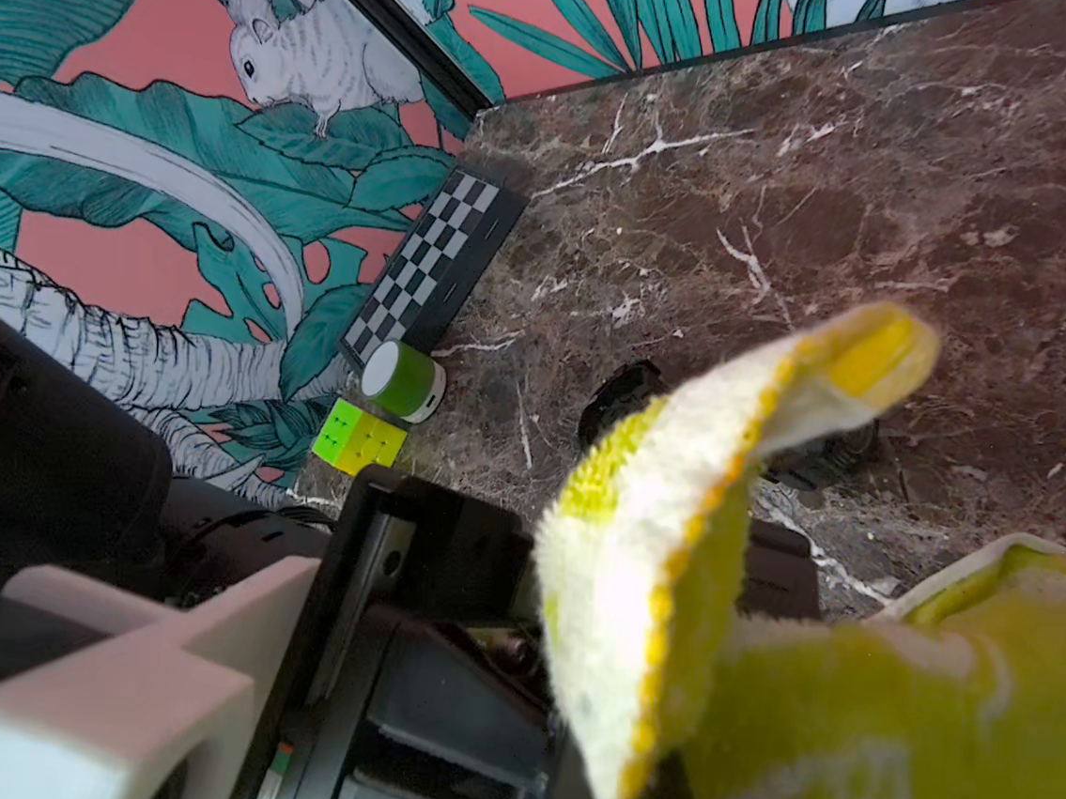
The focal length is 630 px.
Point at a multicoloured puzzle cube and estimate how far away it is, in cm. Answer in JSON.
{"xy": [356, 442], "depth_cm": 59.7}
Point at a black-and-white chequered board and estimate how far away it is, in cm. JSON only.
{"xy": [443, 254], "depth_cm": 65.7}
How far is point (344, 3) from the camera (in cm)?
74.5
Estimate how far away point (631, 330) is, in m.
0.502
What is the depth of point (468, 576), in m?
0.164
